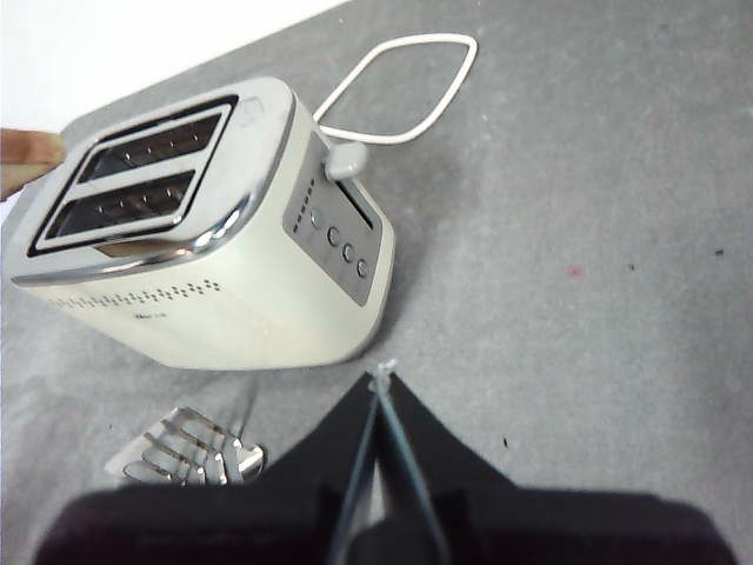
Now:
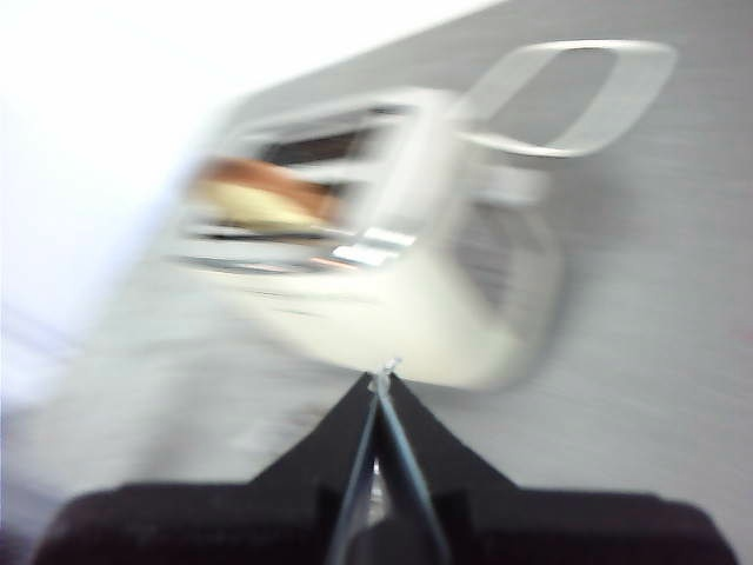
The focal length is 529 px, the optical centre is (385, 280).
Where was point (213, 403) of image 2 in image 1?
[76, 439]
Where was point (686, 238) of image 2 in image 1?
[509, 199]
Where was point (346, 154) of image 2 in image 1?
[183, 149]
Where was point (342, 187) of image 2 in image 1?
[180, 178]
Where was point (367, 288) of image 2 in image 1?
[218, 272]
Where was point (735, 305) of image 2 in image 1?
[554, 249]
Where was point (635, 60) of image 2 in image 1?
[452, 52]
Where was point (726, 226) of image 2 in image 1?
[539, 185]
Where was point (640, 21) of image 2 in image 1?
[452, 18]
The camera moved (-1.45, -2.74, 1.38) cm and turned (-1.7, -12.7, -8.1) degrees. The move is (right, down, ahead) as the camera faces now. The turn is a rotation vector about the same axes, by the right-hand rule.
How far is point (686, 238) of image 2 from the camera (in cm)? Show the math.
Same point in image 1: (509, 199)
Lens distortion: small
Without the rotation = (509, 199) rotated by (1.7, 12.7, 8.1) degrees = (655, 204)
Parallax in y = 204 − 238 = -34 px
Pixels from centre = 204 − 280 = -76 px
Depth = (focal length × move down − pixels from centre × move ahead) ÷ parallax = (529 × (-2.74) − (-76) × 1.38) ÷ (-34) = (-1449.46 − (-104.88)) ÷ (-34) = -1344.58 ÷ (-34) = 39.5 cm
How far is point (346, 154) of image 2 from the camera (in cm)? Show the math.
Same point in image 1: (183, 149)
Lens distortion: small
Without the rotation = (183, 149) rotated by (1.7, 12.7, 8.1) degrees = (328, 122)
Parallax in y = 122 − 154 = -32 px
Pixels from centre = 122 − 280 = -158 px
Depth = (focal length × move down − pixels from centre × move ahead) ÷ parallax = (529 × (-2.74) − (-158) × 1.38) ÷ (-32) = (-1449.46 − (-218.04)) ÷ (-32) = -1231.42 ÷ (-32) = 38.5 cm
